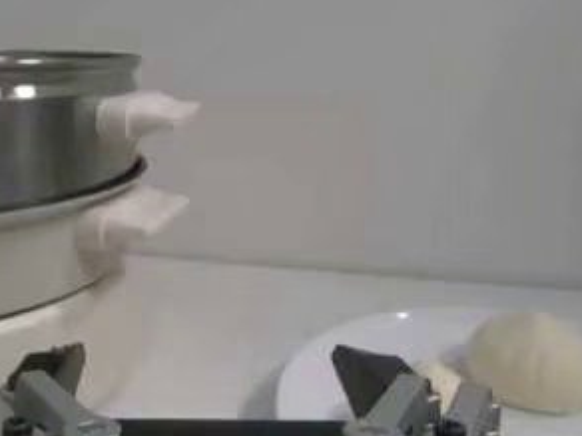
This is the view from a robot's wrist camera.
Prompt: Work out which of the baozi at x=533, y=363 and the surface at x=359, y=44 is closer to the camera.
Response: the baozi at x=533, y=363

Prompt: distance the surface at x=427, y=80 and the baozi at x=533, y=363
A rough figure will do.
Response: 11 inches

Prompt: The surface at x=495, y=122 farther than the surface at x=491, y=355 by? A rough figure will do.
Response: 7 inches

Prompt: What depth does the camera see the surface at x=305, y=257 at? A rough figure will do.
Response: 28 inches

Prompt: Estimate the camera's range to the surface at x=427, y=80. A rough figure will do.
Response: 25 inches

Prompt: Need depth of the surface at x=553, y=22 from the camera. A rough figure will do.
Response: 24 inches

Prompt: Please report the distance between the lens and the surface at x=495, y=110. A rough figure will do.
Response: 25 inches

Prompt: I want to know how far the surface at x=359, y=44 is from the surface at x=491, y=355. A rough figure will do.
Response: 12 inches

